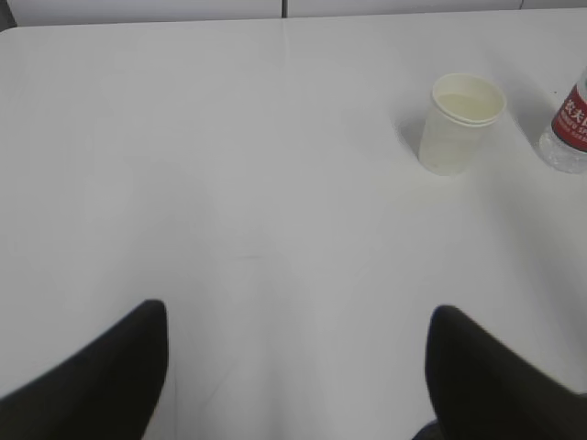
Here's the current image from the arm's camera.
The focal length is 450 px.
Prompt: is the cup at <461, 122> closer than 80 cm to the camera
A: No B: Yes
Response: B

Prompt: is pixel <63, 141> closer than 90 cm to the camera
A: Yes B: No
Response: A

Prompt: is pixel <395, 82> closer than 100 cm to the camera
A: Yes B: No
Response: A

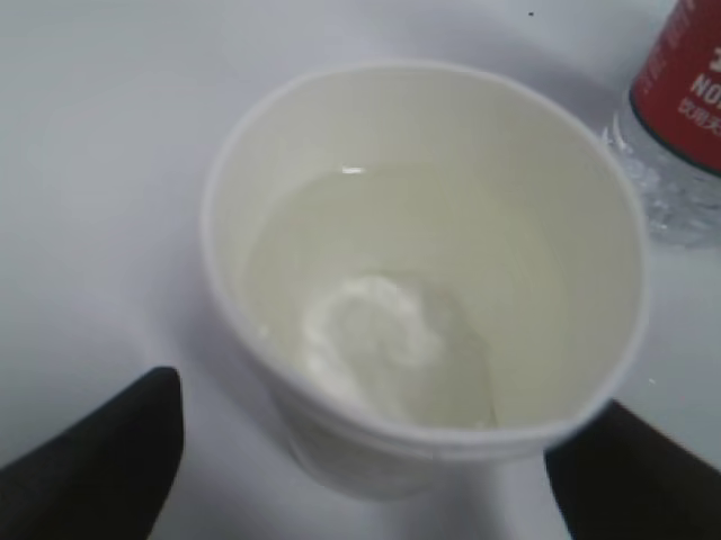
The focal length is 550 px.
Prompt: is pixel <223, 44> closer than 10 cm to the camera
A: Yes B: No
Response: B

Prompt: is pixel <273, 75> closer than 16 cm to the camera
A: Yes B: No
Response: B

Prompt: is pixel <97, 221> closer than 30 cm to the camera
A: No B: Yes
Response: B

